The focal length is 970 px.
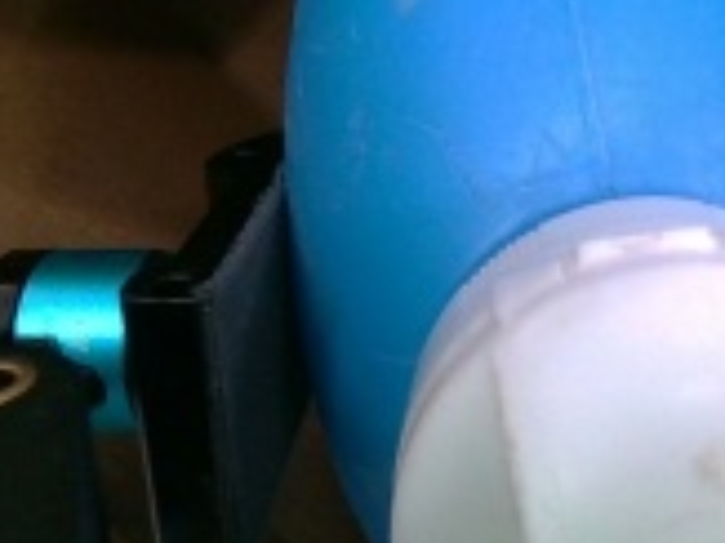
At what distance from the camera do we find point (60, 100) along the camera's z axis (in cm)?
15.4

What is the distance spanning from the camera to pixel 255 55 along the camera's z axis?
0.787 ft

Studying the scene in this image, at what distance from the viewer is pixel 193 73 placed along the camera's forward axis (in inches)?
8.72

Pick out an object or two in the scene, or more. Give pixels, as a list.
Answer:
- blue rubber bulb (571,64)
- white end cap (687,456)

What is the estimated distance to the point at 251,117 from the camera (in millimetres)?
228

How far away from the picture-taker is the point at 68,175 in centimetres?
13.6

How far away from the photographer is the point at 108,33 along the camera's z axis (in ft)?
0.65

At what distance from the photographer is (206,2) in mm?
237

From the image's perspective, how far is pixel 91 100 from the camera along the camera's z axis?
165 millimetres
